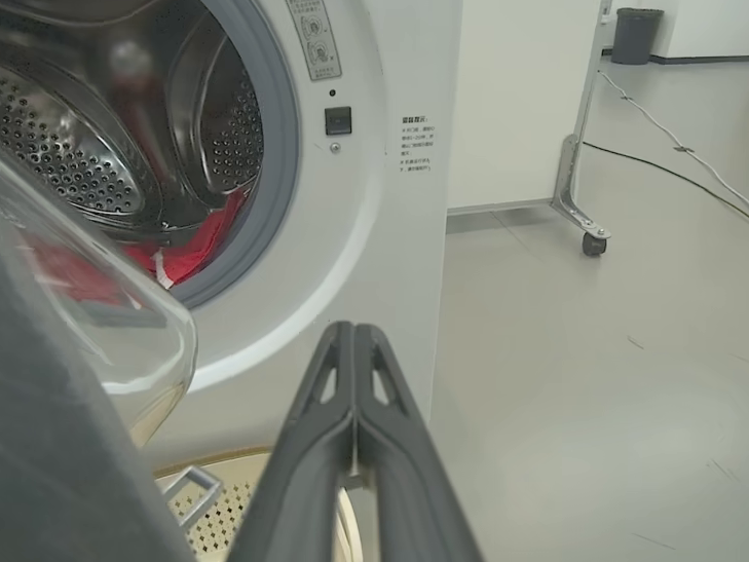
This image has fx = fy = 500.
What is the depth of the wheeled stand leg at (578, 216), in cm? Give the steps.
True span ≈ 24.1 cm
Opposite edges: (561, 158), (591, 256)
Span in pixels = √((591 - 561)² + (256 - 158)²) = 102 px
Depth = focal length · true span / span in pixels = 500 · 24.1 / 102 = 118.1 cm
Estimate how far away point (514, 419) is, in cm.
73.3
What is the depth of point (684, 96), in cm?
235.9
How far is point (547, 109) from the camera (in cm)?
107.5
